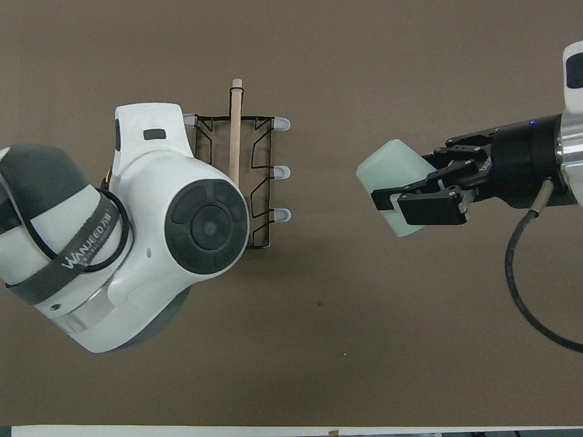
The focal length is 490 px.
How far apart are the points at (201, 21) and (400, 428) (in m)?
0.783
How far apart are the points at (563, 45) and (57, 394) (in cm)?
107.6
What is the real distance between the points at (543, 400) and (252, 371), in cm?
48.5
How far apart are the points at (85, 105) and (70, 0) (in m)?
0.198
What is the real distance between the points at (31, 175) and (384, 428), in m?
0.748
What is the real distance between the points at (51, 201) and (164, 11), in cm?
64.7
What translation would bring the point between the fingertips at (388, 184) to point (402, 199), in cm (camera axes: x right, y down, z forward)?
-1.3, 1.4, -7.7
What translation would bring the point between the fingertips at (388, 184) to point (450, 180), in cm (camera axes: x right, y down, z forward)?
2.8, -0.5, -8.6
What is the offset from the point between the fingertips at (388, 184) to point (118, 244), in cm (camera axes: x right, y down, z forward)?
-25.5, 4.3, -16.6
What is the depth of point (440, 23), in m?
0.888
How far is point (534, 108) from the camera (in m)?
0.877
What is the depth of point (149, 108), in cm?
47.3
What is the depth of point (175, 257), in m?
0.343
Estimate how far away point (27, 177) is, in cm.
32.9
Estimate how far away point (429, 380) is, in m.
0.817
